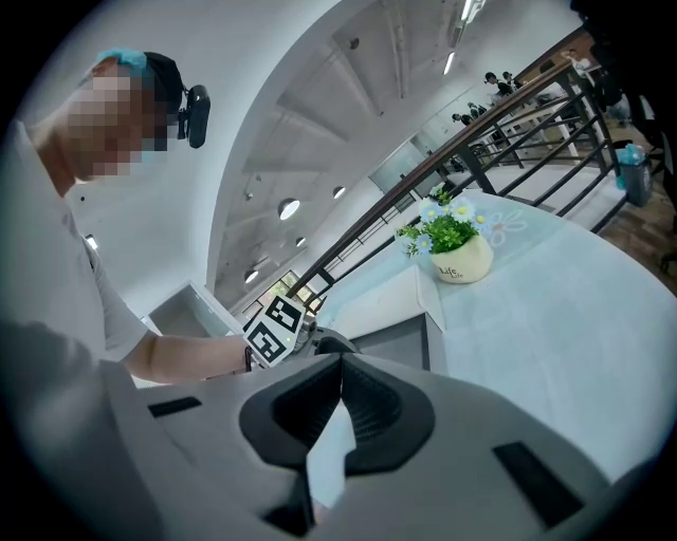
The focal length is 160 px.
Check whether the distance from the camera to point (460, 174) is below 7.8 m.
yes

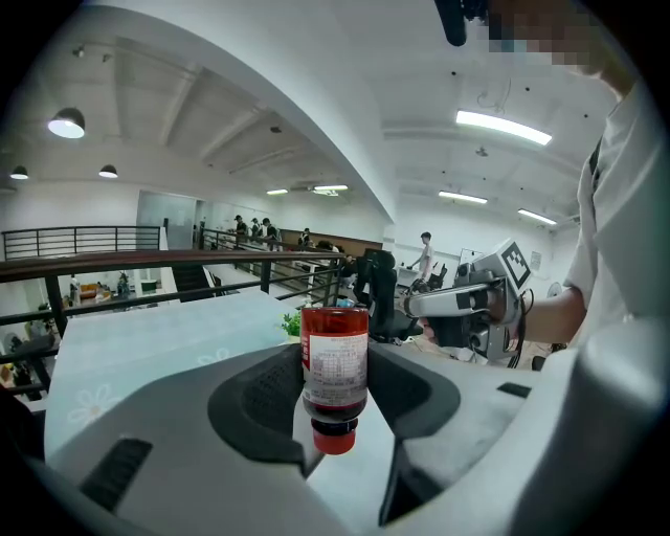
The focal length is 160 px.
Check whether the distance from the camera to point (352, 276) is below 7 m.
yes

